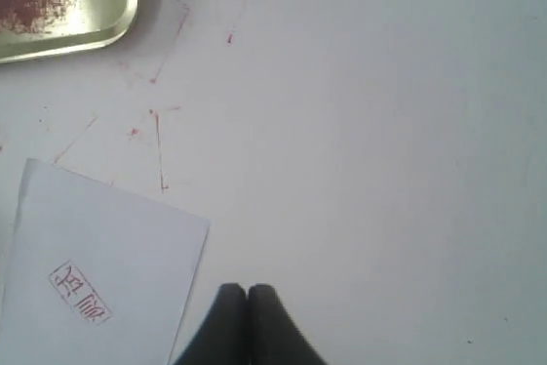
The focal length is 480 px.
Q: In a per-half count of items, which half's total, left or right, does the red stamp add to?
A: left
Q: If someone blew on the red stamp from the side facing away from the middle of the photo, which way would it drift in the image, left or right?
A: right
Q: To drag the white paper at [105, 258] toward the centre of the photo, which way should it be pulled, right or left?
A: right
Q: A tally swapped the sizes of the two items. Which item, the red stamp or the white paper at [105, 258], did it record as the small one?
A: the white paper
